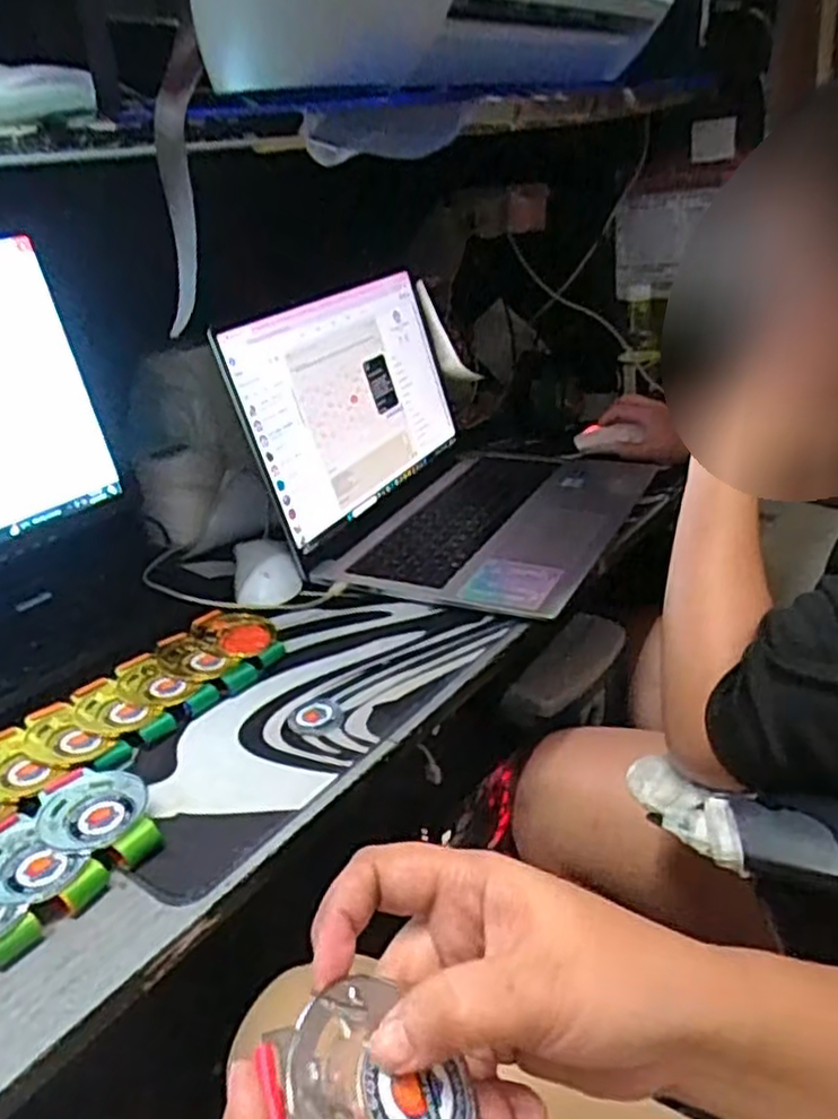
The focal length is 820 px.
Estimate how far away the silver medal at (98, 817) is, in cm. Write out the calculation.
Opposite edges: (44, 842), (141, 779)
True span ≈ 7.1 cm
Apparent span = sqrt((141 - 44)^2 + (842 - 779)^2) = 116 px
Depth = focal length * true span / apparent span = 820 * 7.1 / 116 = 50.2 cm
